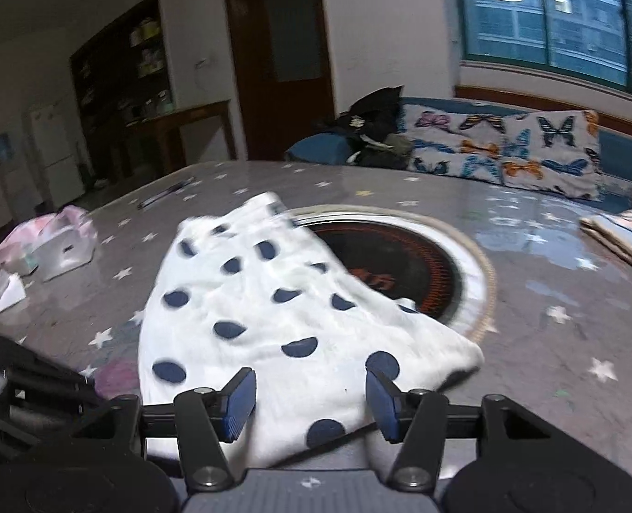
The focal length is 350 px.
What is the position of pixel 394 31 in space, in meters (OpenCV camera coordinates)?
(0.484, -1.405, 1.762)

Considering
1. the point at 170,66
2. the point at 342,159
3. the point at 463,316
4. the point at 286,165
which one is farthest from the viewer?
the point at 170,66

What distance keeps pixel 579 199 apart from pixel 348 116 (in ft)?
4.175

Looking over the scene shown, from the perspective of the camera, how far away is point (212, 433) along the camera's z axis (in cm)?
6.9

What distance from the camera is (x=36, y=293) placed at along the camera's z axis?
0.352 metres

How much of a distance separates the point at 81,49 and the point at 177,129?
2.417 m

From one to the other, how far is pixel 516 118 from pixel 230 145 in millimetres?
2211

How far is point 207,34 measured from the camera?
7.668 feet

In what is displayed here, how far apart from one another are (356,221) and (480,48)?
2.599 meters

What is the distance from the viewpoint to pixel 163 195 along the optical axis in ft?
2.035

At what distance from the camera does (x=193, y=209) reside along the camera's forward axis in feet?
1.730

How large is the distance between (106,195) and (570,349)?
4248 millimetres

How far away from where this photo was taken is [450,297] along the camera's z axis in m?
0.278

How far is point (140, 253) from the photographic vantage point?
16.08 inches

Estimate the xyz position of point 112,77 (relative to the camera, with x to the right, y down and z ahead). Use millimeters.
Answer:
(-2398, -2225, 3206)

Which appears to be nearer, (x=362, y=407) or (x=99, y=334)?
(x=362, y=407)

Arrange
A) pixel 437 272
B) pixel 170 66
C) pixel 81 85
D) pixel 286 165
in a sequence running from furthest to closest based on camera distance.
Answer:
1. pixel 81 85
2. pixel 170 66
3. pixel 286 165
4. pixel 437 272

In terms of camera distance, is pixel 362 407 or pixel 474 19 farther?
pixel 474 19

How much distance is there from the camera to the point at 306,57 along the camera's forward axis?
2359mm

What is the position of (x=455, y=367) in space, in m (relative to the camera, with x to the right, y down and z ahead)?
(0.083, 0.064, 0.184)

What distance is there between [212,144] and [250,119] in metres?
0.480

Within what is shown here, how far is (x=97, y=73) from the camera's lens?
10.738 feet

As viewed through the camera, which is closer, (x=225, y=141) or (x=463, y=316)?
(x=463, y=316)
